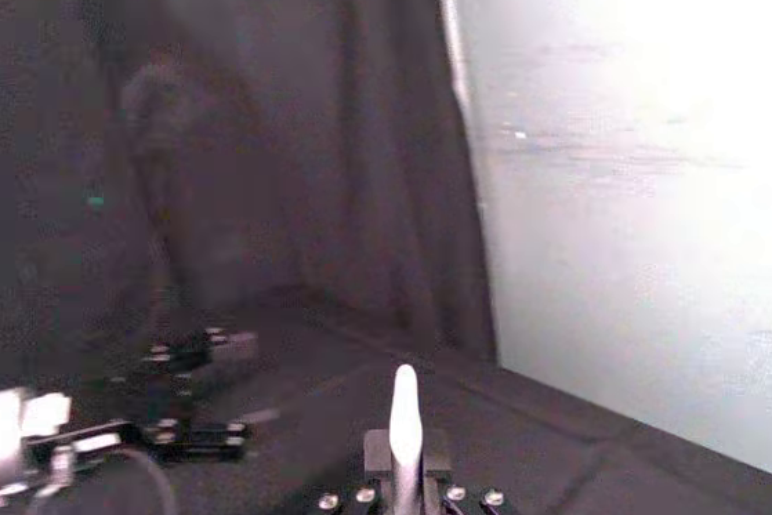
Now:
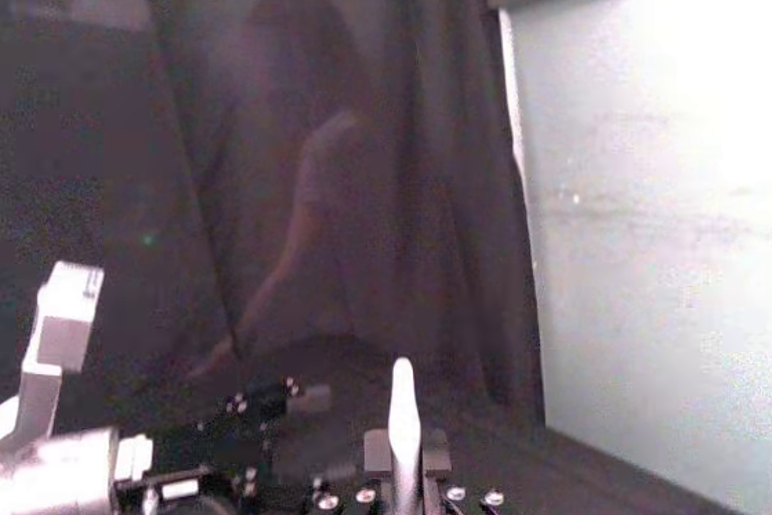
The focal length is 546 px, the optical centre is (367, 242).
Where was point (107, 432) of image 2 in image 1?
[13, 393]
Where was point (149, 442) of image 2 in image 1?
[66, 399]
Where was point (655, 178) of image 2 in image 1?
[594, 110]
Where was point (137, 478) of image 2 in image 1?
[46, 434]
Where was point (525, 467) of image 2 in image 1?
[462, 400]
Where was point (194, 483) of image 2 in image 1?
[112, 436]
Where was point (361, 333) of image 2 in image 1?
[312, 283]
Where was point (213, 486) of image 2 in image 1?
[133, 437]
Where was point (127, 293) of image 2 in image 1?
[63, 255]
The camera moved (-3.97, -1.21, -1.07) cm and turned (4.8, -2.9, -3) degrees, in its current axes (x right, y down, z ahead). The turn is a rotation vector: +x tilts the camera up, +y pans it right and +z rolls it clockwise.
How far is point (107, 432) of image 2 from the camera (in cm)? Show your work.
In image 1: (13, 393)
Lens distortion: small
Corrected for the turn = (13, 393) rotated by (-4.8, 2.9, 3) degrees = (34, 420)
Disparity in x = 34 - 107 = -73 px
Pixels from centre = 34 - 367 = -333 px
Depth = (focal length * move right - pixels from centre * move ahead) / disparity = (546 * (-3.97) - (-333) * (-1.07)) / (-73) = (-2167.62 - 356.31) / (-73) = -2523.93 / (-73) = 34.6 cm
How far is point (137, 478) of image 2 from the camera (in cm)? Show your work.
In image 1: (46, 434)
Lens distortion: small
Corrected for the turn = (46, 434) rotated by (-4.8, 2.9, 3) degrees = (62, 464)
Disparity in x = 62 - 137 = -75 px
Pixels from centre = 62 - 367 = -305 px
Depth = (focal length * move right - pixels from centre * move ahead) / disparity = (546 * (-3.97) - (-305) * (-1.07)) / (-75) = (-2167.62 - 326.35) / (-75) = -2493.97 / (-75) = 33.3 cm
